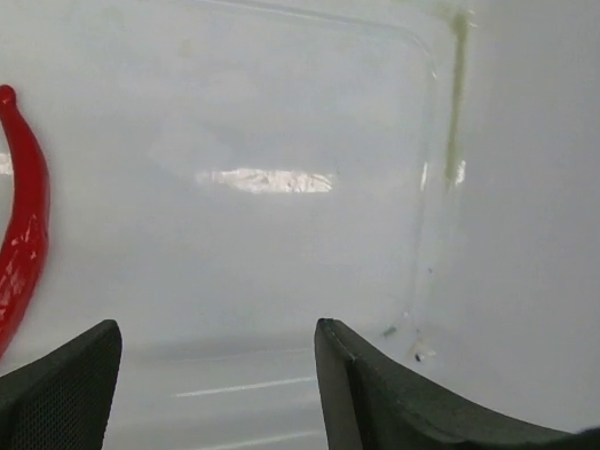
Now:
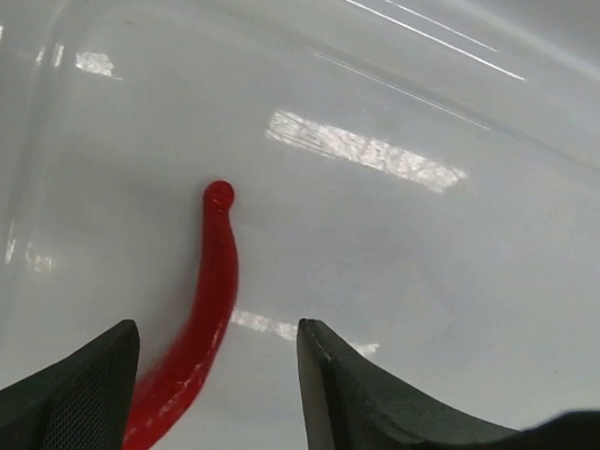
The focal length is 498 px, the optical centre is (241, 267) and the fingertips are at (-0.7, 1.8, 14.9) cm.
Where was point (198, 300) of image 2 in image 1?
[17, 185]
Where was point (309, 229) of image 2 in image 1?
[86, 104]
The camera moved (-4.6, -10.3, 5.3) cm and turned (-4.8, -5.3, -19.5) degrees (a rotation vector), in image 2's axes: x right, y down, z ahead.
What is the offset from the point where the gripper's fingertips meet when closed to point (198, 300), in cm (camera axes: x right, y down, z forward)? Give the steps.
Same point in image 1: (17, 185)
Lens distortion: small
Corrected for the turn = (17, 185) rotated by (4.8, 5.3, 19.5) degrees = (111, 83)
Parallax in y = 83 − 300 = -217 px
Pixels from centre = 83 − 267 = -184 px
Depth = (focal length × move down − pixels from centre × move ahead) ÷ parallax = (498 × (-10.3) − (-184) × 5.3) ÷ (-217) = (-5129.4 − (-975.2)) ÷ (-217) = -4154.2 ÷ (-217) = 19.1 cm
Right of the camera = (x − centre x) × depth ÷ focal length = (198 − 241) × 19.1 ÷ 498 = -1.6 cm
Down from the camera = (y − centre y) × depth ÷ focal length = (300 − 267) × 19.1 ÷ 498 = 1.3 cm
From the fingertips = (right, down, depth) − fingertips = (-1.6, 1.3, 19.1) − (-0.7, 1.8, 14.9) = (-0.9, -0.5, 4.2) cm
Would the fingertips close on that exact spot? no
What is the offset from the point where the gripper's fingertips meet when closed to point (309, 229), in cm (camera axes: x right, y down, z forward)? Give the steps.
Same point in image 1: (86, 104)
Lens distortion: small
Corrected for the turn = (86, 104) rotated by (4.8, 5.3, 19.5) degrees = (201, 25)
Parallax in y = 25 − 229 = -204 px
Pixels from centre = 25 − 267 = -242 px
Depth = (focal length × move down − pixels from centre × move ahead) ÷ parallax = (498 × (-10.3) − (-242) × 5.3) ÷ (-204) = (-5129.4 − (-1282.6)) ÷ (-204) = -3846.8 ÷ (-204) = 18.9 cm
Right of the camera = (x − centre x) × depth ÷ focal length = (309 − 241) × 18.9 ÷ 498 = 2.6 cm
Down from the camera = (y − centre y) × depth ÷ focal length = (229 − 267) × 18.9 ÷ 498 = -1.4 cm
From the fingertips = (right, down, depth) − fingertips = (2.6, -1.4, 18.9) − (-0.7, 1.8, 14.9) = (3.3, -3.2, 4.0) cm
Would the fingertips close on that exact spot? no
